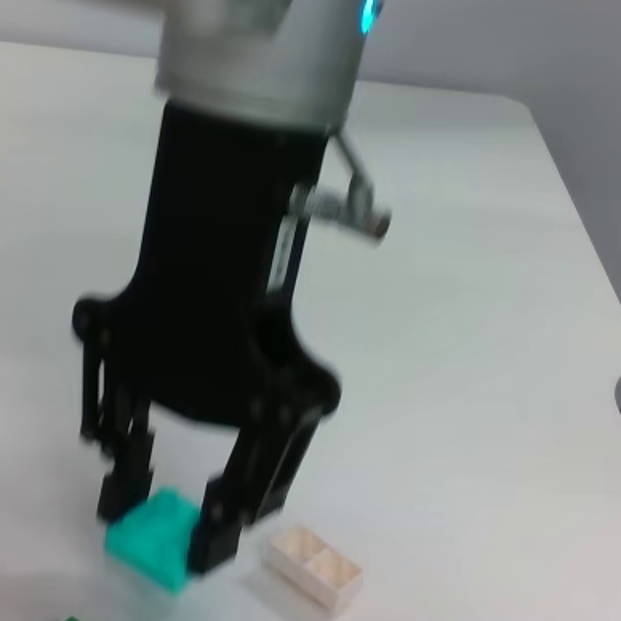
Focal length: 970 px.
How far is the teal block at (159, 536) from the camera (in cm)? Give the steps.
True span ~ 2.9 cm
Edge pixels: (138, 570), (184, 498)
Span in pixels = sqrt((184 - 138)**2 + (570 - 498)**2) = 85 px
Distance from the camera = focal length * true span / span in pixels = 970 * 2.9 / 85 = 33.1 cm
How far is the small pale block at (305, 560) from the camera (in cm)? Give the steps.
True span ~ 3.3 cm
Edge pixels: (274, 537), (354, 596)
Span in pixels = sqrt((354 - 274)**2 + (596 - 537)**2) = 99 px
Distance from the camera = focal length * true span / span in pixels = 970 * 3.3 / 99 = 32.3 cm
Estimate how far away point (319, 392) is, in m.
0.276
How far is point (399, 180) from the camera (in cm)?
65.0
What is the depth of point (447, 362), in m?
0.467
